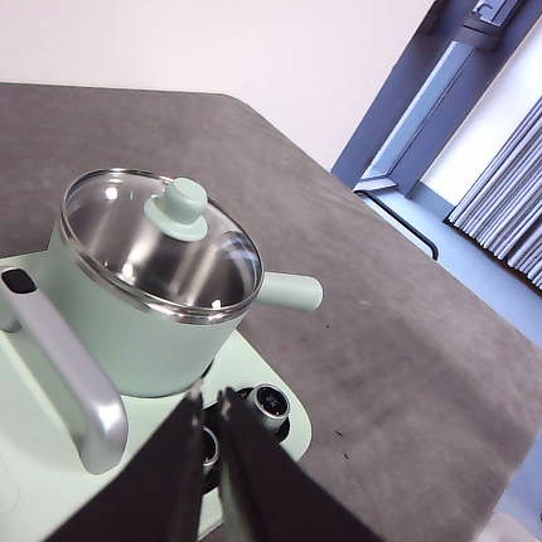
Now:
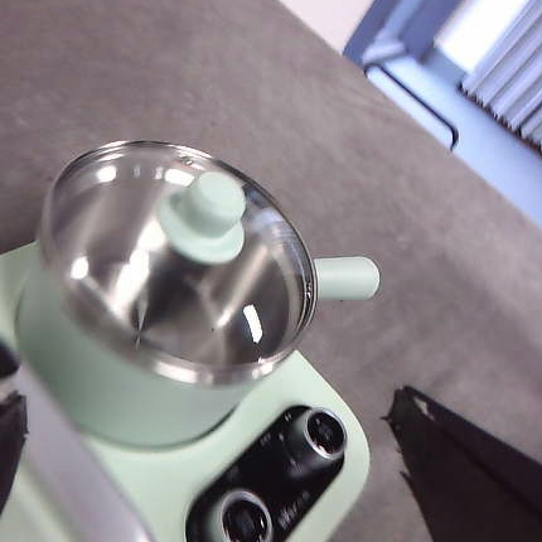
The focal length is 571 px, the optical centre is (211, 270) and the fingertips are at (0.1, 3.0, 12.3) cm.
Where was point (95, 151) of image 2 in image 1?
[100, 172]
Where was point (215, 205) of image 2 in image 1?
[184, 195]
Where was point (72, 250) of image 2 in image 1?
[83, 237]
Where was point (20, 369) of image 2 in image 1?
[37, 291]
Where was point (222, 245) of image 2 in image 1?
[191, 229]
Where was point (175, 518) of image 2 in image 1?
[149, 430]
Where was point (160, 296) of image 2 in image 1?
[146, 276]
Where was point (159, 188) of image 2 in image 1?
[146, 199]
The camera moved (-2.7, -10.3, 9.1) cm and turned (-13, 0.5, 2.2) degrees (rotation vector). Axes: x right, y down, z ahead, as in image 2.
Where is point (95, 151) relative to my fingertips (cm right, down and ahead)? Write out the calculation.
In image 1: (100, 172)
Lens distortion: small
Corrected for the turn = (100, 172) rotated by (13, -0.5, -2.2) degrees = (81, 35)
Parallax in y = 35 - 151 = -116 px
Pixels from centre = 35 - 270 = -235 px
Depth = (focal length * move down - pixels from centre * move ahead) / parallax = (571 * (-10.3) - (-235) * 9.1) / (-116) = (-5881.3 - (-2138.5)) / (-116) = -3742.8 / (-116) = 32.3 cm
Right of the camera = (x - centre x) * depth / focal length = (95 - 211) * 32.3 / 571 = -6.6 cm
Down from the camera = (y - centre y) * depth / focal length = (151 - 270) * 32.3 / 571 = -6.7 cm
Offset = (right, down, depth) - fingertips = (-6.6, -6.7, 32.3) - (0.1, 3.0, 12.3) = (-6.7, -9.7, 20.0) cm
Would the fingertips close on that exact spot? no
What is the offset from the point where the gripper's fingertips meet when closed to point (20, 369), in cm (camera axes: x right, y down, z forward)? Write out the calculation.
In image 1: (37, 291)
Lens distortion: small
Corrected for the turn = (37, 291) rotated by (13, -0.5, -2.2) degrees = (27, 167)
Parallax in y = 167 - 369 = -202 px
Pixels from centre = 167 - 270 = -103 px
Depth = (focal length * move down - pixels from centre * move ahead) / parallax = (571 * (-10.3) - (-103) * 9.1) / (-202) = (-5881.3 - (-937.3)) / (-202) = -4944 / (-202) = 24.5 cm
Right of the camera = (x - centre x) * depth / focal length = (20 - 211) * 24.5 / 571 = -8.2 cm
Down from the camera = (y - centre y) * depth / focal length = (369 - 270) * 24.5 / 571 = 4.2 cm
Offset = (right, down, depth) - fingertips = (-8.2, 4.2, 24.5) - (0.1, 3.0, 12.3) = (-8.3, 1.2, 12.2) cm
Would the fingertips close on that exact spot? no
